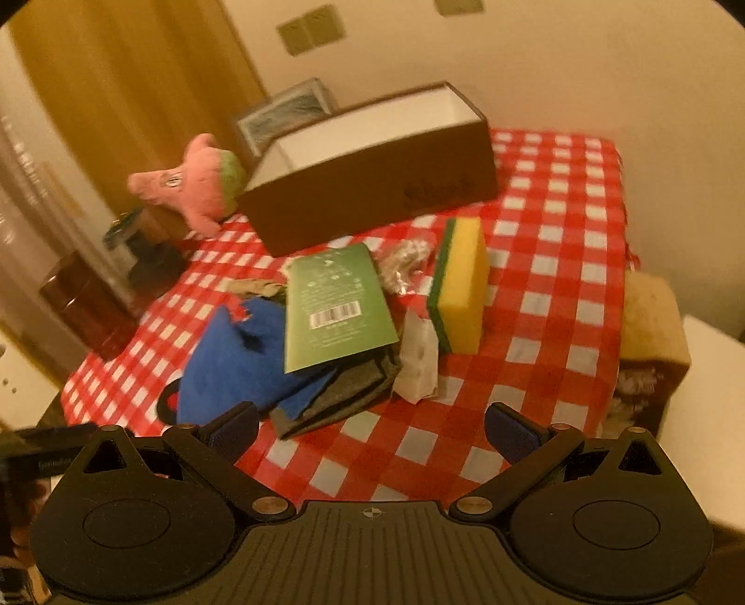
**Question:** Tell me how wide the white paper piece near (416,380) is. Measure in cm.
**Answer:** 3.2

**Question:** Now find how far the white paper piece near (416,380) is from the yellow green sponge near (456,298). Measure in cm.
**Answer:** 7.4

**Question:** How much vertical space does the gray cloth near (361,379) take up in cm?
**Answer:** 3.5

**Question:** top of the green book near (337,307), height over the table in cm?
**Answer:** 5.7

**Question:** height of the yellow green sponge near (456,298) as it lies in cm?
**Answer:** 6.7

